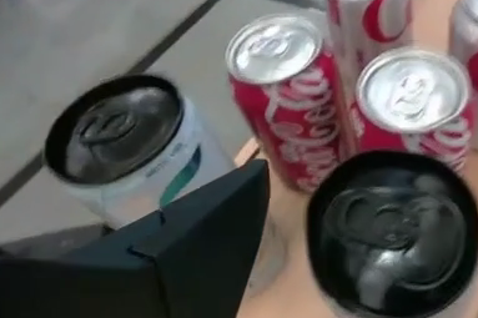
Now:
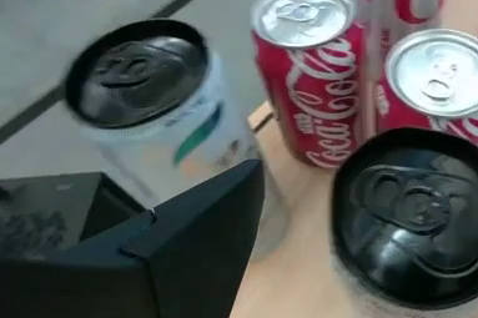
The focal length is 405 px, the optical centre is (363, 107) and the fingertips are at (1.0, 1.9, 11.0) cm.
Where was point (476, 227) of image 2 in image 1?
[446, 238]
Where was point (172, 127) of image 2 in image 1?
[154, 176]
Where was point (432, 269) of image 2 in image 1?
[408, 283]
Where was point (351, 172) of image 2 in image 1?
[324, 200]
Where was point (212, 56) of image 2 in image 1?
[185, 104]
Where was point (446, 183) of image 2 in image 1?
[414, 199]
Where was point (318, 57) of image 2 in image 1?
[293, 89]
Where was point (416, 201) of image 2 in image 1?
[387, 220]
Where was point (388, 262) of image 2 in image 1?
[366, 281]
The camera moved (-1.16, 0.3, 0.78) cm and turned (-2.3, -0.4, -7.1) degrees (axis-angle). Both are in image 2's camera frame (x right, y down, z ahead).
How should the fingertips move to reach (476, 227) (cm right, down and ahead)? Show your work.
Same point in image 1: (446, 238)
Lens distortion: small
Without the rotation = (446, 238) rotated by (2.3, 0.4, 7.1) degrees = (432, 230)
Parallax in x = 432 - 476 = -44 px
Pixels from centre = 432 - 363 = 69 px
Depth = (focal length * move right - pixels from centre * move ahead) / parallax = (405 * (-1.16) - 69 * 0.78) / (-44) = (-469.8 - 53.82) / (-44) = -523.62 / (-44) = 11.9 cm
Right of the camera = (x - centre x) * depth / focal length = (476 - 363) * 11.9 / 405 = 3.3 cm
Down from the camera = (y - centre y) * depth / focal length = (227 - 107) * 11.9 / 405 = 3.5 cm
Offset = (right, down, depth) - fingertips = (3.3, 3.5, 11.9) - (1.0, 1.9, 11.0) = (2.3, 1.6, 0.9) cm
Would closing now pinch that exact spot? no
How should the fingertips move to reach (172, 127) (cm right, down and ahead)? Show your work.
Same point in image 1: (154, 176)
Lens distortion: small, but there's too little parallax to triangulate reliably
Estimated depth: about 14.5 cm
Right of the camera = (x - centre x) * depth / focal length = (172 - 363) * 14.5 / 405 = -6.8 cm
Down from the camera = (y - centre y) * depth / focal length = (127 - 107) * 14.5 / 405 = 0.7 cm
Offset = (right, down, depth) - fingertips = (-6.8, 0.7, 14.5) - (1.0, 1.9, 11.0) = (-7.8, -1.2, 3.5) cm
Would closing now pinch that exact spot? no
